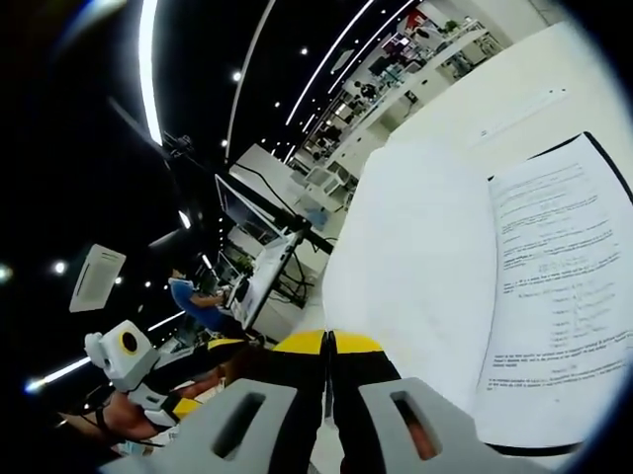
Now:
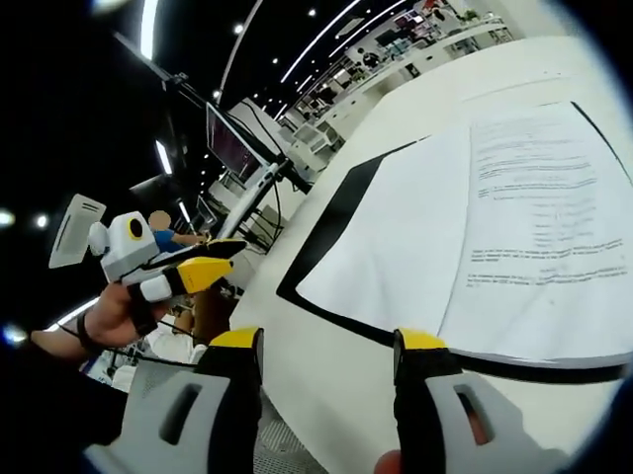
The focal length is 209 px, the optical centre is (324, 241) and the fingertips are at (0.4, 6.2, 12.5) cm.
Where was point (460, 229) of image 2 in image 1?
[486, 324]
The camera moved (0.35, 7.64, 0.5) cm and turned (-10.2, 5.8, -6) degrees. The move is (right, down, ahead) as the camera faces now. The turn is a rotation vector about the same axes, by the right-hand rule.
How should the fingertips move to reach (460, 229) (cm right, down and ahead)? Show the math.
Same point in image 1: (486, 324)
Lens distortion: too large to triangulate
Estimated depth ≈ 15.0 cm
Right of the camera ≈ 11.5 cm
Down from the camera ≈ -1.0 cm
Offset = (right, down, depth) − fingertips = (11.5, -1.0, 15.0) − (0.4, 6.2, 12.5) = (11.1, -7.2, 2.5) cm
Is that point where the fingertips would close? no
